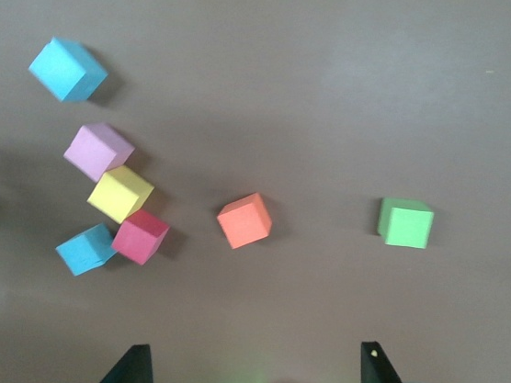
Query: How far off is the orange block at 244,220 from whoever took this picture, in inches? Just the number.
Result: 21.7
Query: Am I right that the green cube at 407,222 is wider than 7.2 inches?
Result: no
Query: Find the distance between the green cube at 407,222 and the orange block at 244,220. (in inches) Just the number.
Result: 9.7
